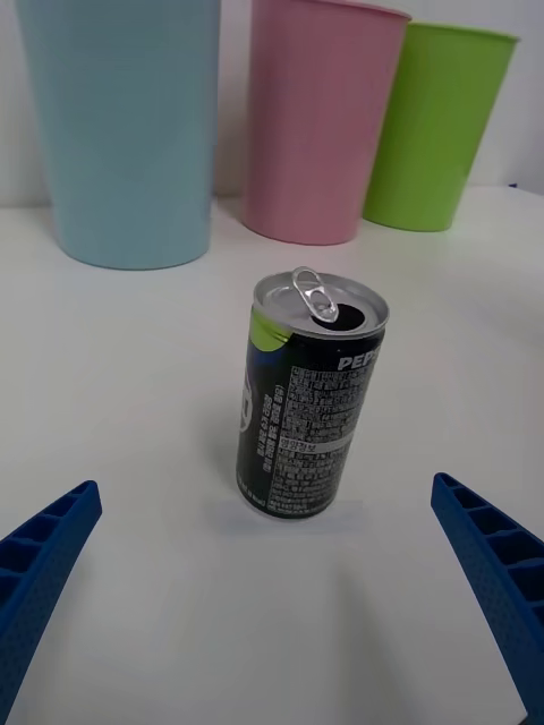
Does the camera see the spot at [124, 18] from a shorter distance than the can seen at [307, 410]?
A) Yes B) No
B
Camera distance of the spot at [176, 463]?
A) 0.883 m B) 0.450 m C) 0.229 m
C
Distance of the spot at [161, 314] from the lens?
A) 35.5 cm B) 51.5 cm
A
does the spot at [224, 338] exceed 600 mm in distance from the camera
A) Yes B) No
B
